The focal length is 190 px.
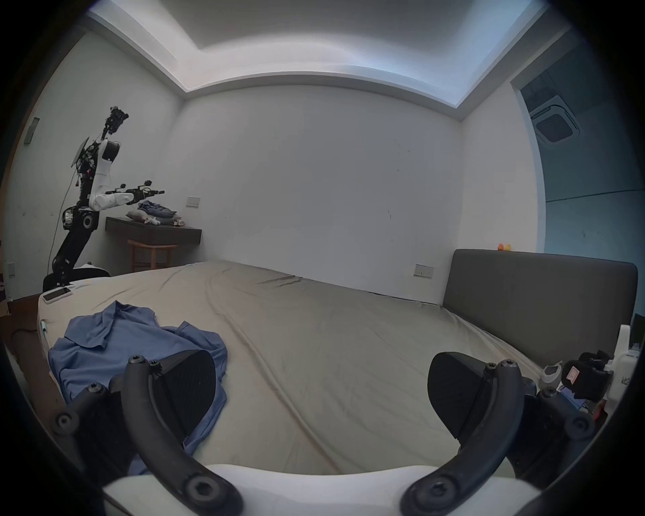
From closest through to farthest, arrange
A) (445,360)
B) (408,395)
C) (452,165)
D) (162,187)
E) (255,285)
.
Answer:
(445,360), (408,395), (255,285), (452,165), (162,187)

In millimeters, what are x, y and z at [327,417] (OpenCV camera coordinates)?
(9, 307, 286)

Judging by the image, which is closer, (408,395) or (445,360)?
(445,360)

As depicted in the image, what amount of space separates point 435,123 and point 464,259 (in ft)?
4.28

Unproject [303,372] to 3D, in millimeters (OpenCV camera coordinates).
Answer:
(-48, 282, 418)

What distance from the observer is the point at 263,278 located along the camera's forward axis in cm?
122.1

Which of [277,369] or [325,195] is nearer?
[277,369]

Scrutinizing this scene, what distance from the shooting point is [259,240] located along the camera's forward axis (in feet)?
4.93

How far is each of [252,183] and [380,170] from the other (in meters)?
1.07

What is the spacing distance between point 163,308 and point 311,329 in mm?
546

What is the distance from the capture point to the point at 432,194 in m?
1.38

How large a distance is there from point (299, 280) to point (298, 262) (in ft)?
0.54

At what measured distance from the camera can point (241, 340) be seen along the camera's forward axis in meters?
0.49

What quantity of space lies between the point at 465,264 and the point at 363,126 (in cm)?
139.9

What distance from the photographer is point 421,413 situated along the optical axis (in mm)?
299

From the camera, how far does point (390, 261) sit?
145.0 cm

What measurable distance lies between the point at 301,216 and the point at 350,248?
45.1cm

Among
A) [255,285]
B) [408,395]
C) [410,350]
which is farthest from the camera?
[255,285]

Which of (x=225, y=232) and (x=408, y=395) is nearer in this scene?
(x=408, y=395)

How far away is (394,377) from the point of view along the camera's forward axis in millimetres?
439

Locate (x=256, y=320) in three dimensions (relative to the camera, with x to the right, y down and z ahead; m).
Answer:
(-0.240, 0.223, 0.642)

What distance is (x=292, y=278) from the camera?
1.40 metres

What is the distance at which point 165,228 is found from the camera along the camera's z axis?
3.606 feet
